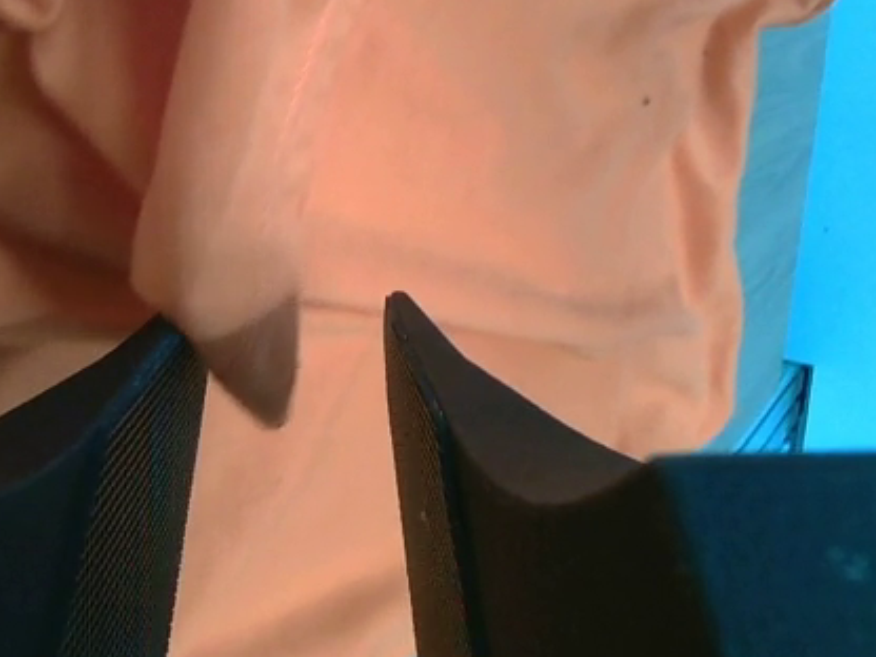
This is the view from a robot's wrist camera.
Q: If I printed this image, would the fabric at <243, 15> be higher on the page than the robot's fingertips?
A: yes
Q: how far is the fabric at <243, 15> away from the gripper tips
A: roughly 2in
